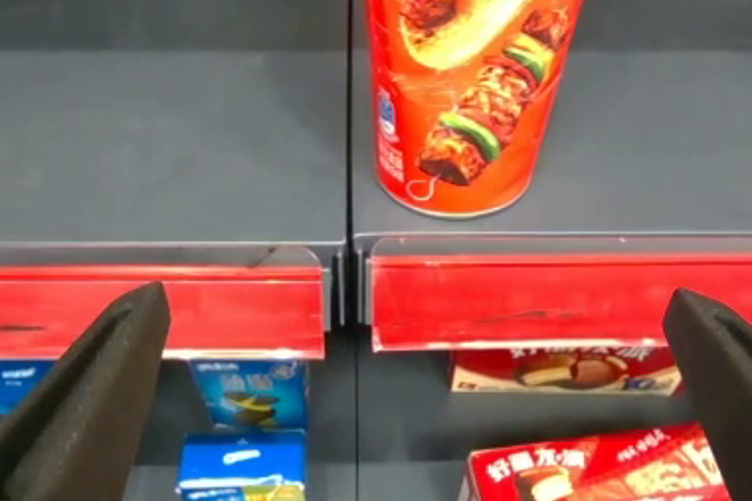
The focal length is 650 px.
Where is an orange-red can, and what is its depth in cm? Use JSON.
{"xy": [471, 28], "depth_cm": 19.9}
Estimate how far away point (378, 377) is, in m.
0.658
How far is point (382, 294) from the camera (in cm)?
25.2
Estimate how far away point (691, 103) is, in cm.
30.0
